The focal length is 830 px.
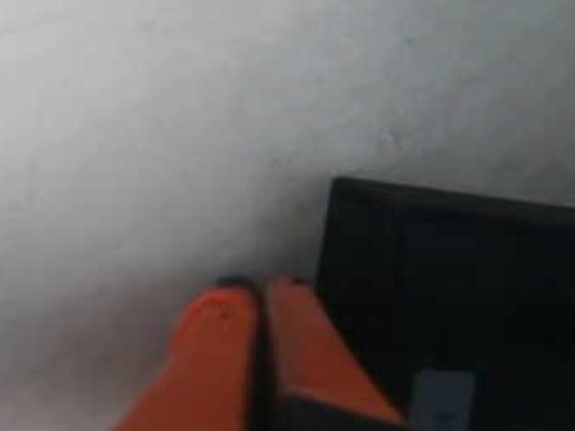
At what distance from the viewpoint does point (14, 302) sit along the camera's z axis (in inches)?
4.83

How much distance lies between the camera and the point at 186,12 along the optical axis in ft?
0.406

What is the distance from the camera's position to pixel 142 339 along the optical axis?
5.13 inches

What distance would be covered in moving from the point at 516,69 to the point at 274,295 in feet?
0.212

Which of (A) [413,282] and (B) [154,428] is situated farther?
(A) [413,282]

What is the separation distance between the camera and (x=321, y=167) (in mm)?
135

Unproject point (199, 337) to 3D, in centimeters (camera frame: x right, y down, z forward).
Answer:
(-1.0, 1.4, 9.8)

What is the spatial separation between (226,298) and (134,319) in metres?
0.026

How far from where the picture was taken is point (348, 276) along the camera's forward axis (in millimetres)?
122

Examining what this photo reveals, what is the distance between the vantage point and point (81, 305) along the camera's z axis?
126 millimetres

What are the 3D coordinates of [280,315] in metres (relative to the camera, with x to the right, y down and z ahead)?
(-0.001, 0.012, 0.105)

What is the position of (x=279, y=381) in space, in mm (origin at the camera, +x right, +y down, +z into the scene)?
(-1, 18, 94)

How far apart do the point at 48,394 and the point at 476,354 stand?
6.2cm

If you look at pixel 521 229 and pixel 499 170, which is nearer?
pixel 521 229

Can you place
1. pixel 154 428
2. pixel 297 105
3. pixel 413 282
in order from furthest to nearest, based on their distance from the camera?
pixel 297 105, pixel 413 282, pixel 154 428

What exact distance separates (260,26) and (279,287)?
4.2 centimetres

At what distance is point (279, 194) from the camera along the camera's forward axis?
0.134 metres

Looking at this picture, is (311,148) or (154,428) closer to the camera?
(154,428)

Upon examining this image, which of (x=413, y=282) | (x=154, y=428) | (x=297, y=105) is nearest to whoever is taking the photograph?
(x=154, y=428)

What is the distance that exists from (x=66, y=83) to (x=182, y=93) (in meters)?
0.018

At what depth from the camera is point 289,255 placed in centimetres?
13.6

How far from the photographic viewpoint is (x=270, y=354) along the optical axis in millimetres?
103

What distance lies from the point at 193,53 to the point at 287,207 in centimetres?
2.9
